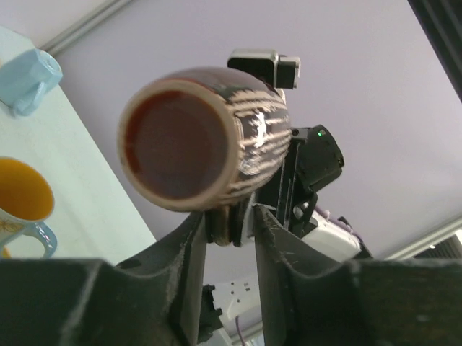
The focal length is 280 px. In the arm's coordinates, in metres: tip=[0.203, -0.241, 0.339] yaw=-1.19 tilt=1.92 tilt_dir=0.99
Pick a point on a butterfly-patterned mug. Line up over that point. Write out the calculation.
Butterfly-patterned mug: pixel (26, 194)
Where the gripper would land: (223, 212)
Error right in the image ≈ -0.103 m
Error up in the image ≈ 0.198 m
Image right, in the arm's axes = (cos(yaw), sin(yaw)) = (cos(-1.19), sin(-1.19)) = (0.372, -0.928)
Image up, in the arm's axes = (-sin(yaw), cos(yaw)) = (0.928, 0.372)
Move = error right × image right + error up × image up = -0.103 × (0.372, -0.928) + 0.198 × (0.928, 0.372) = (0.145, 0.169) m
Target = tip + move = (0.203, -0.241) + (0.145, 0.169) = (0.348, -0.072) m
Length of the move = √(0.145² + 0.169²) = 0.223 m
Lined up before the move (within 0.02 m)? 0.223 ≥ 0.02, so no
